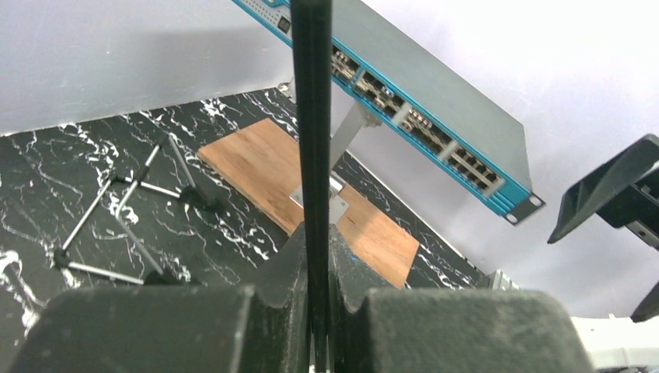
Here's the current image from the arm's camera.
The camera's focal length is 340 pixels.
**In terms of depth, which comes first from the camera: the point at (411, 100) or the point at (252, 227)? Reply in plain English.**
The point at (411, 100), it seems.

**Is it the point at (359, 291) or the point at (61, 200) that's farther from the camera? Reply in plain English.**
The point at (61, 200), by depth.

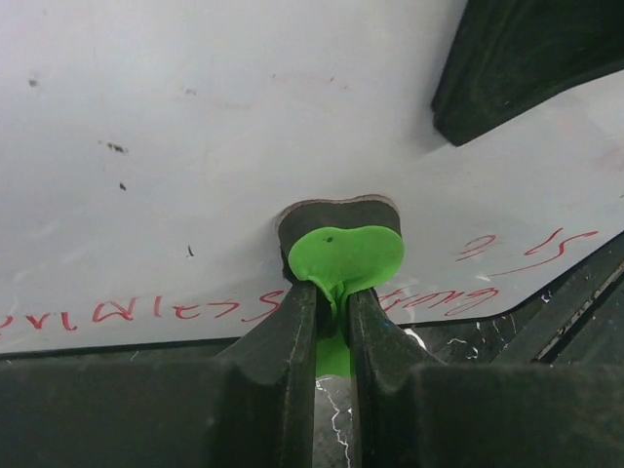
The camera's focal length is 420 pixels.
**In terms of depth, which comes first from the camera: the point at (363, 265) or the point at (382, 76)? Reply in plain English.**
The point at (382, 76), it seems.

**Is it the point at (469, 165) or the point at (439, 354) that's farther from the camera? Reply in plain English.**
The point at (439, 354), by depth.

